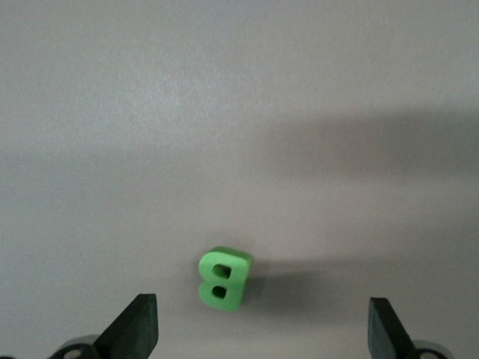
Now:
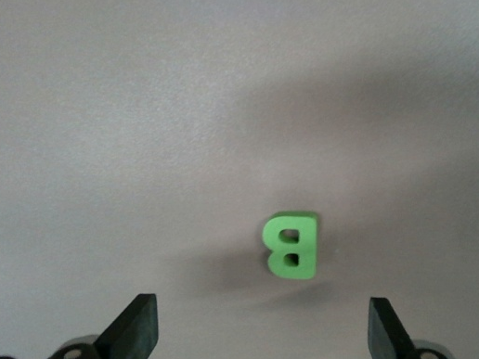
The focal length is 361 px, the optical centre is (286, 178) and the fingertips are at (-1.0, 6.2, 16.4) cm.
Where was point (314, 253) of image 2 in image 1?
[241, 291]
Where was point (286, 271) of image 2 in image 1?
[212, 300]
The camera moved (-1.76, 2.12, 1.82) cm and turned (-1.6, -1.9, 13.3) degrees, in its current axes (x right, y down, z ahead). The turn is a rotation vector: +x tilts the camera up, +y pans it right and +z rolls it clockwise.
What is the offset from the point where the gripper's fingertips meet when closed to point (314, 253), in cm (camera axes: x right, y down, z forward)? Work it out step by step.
In image 1: (241, 291)
Lens distortion: small
With the camera's turn undone = (241, 291) rotated by (1.6, 1.9, -13.3) degrees = (279, 286)
Disparity in x = 279 - 314 = -35 px
Pixels from centre = 279 - 286 = -7 px
Depth = (focal length × move right - pixels from centre × move ahead) / disparity = (361 × (-1.76) - (-7) × 1.82) / (-35) = (-635.36 - (-12.74)) / (-35) = -622.62 / (-35) = 17.8 cm
Right of the camera = (x - centre x) × depth / focal length = (314 - 286) × 17.8 / 361 = 1.4 cm
Down from the camera = (y - centre y) × depth / focal length = (253 - 178) × 17.8 / 361 = 3.7 cm
Offset = (right, down, depth) - fingertips = (1.4, 3.7, 17.8) - (-1.0, 6.2, 16.4) = (2.4, -2.5, 1.4) cm
Would closing now pinch that exact spot? no
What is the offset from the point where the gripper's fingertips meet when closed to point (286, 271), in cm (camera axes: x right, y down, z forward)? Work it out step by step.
In image 1: (212, 300)
Lens distortion: small
With the camera's turn undone = (212, 300) rotated by (1.6, 1.9, -13.3) degrees = (253, 301)
Disparity in x = 253 - 286 = -33 px
Pixels from centre = 253 - 286 = -33 px
Depth = (focal length × move right - pixels from centre × move ahead) / disparity = (361 × (-1.76) - (-33) × 1.82) / (-33) = (-635.36 - (-60.06)) / (-33) = -575.3 / (-33) = 17.4 cm
Right of the camera = (x - centre x) × depth / focal length = (286 - 286) × 17.4 / 361 = 0.0 cm
Down from the camera = (y - centre y) × depth / focal length = (271 - 178) × 17.4 / 361 = 4.5 cm
Offset = (right, down, depth) - fingertips = (0.0, 4.5, 17.4) - (-1.0, 6.2, 16.4) = (1.0, -1.7, 1.0) cm
Would closing now pinch that exact spot? maybe
